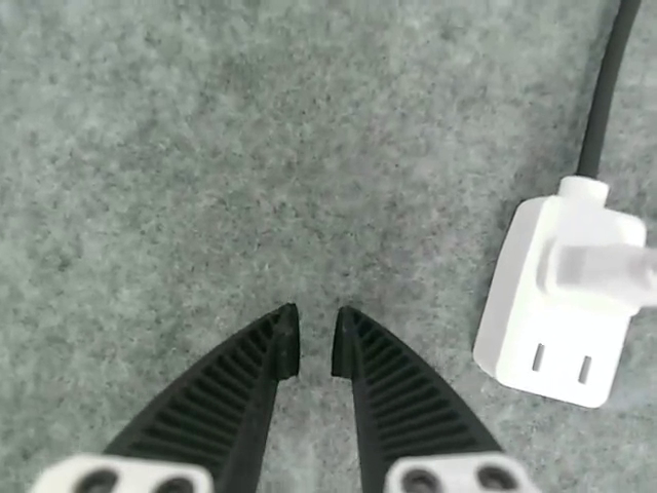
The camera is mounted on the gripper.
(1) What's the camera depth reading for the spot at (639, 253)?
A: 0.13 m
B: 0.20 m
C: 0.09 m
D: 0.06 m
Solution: C
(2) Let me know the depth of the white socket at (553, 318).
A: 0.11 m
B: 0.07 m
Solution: A
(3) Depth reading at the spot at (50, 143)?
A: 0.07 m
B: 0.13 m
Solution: B
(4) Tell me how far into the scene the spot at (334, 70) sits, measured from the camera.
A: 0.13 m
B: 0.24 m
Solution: A
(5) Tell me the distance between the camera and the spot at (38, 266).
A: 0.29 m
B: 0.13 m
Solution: B
